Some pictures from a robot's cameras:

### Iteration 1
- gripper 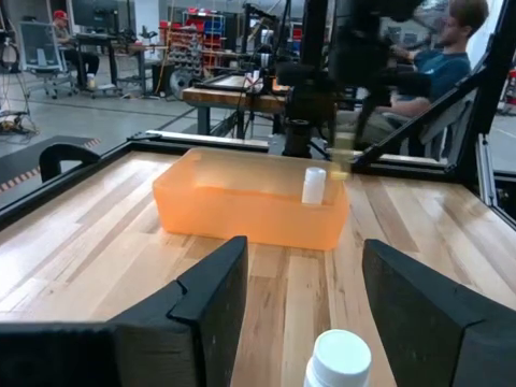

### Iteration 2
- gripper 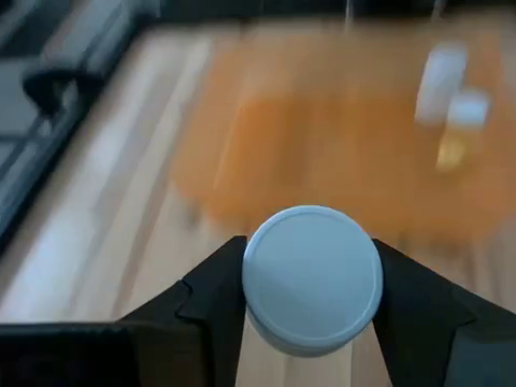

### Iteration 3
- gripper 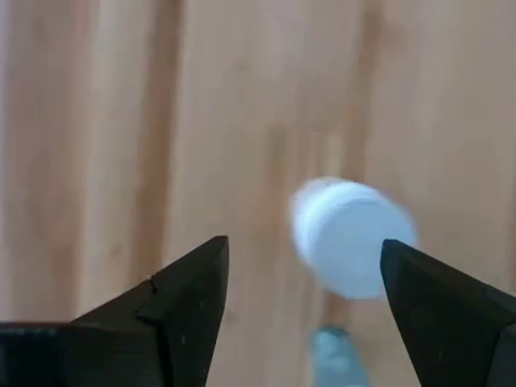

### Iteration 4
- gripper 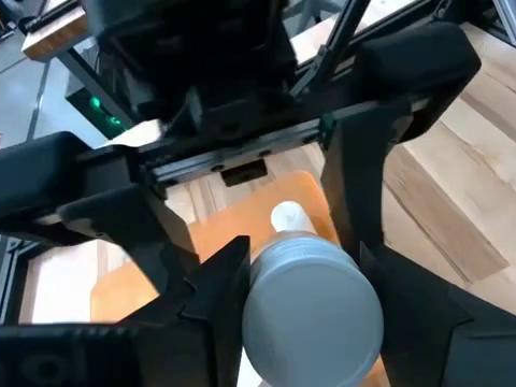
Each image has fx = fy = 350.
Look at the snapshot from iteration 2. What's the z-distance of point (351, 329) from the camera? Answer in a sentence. It's roughly 3.3 inches from the lens.
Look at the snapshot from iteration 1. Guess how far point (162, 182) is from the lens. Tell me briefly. Roughly 18.5 inches.
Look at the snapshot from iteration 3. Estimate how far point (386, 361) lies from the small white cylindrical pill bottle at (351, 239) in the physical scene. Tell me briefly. About 4.7 inches.
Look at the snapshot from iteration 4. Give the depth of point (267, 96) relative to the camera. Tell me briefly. 5.3 inches.
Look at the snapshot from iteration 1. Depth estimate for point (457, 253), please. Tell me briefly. 18.3 inches, roughly.
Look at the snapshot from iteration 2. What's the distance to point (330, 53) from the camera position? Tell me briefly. 14.6 inches from the camera.
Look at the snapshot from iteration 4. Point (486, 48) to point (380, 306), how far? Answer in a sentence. I get 18.7 inches.
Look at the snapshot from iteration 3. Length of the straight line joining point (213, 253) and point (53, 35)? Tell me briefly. 7.1 inches or so.
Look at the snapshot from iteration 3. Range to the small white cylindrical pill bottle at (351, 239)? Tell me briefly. Maybe 5.4 inches.
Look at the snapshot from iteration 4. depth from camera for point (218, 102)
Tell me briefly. 5.0 inches.
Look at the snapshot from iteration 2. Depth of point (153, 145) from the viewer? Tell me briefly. Around 15.3 inches.
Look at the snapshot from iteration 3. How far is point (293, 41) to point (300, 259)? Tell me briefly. Looks like 5.0 inches.
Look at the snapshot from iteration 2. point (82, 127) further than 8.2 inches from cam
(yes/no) Yes.
